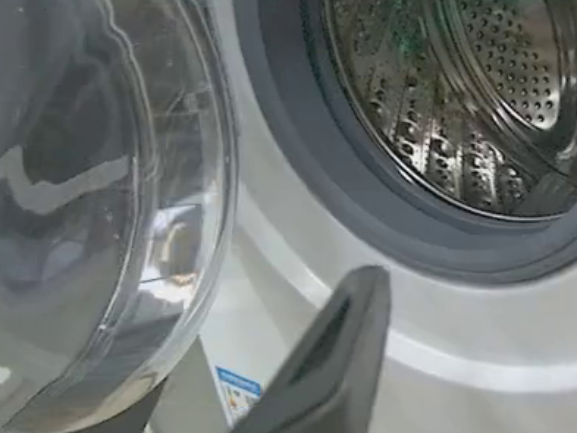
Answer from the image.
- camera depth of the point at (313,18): 59.5 cm
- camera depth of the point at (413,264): 54.8 cm
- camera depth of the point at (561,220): 43.1 cm
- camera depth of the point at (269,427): 8.4 cm
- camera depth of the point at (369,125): 62.0 cm
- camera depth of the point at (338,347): 9.6 cm
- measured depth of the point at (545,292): 46.4 cm
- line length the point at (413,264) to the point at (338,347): 46.0 cm
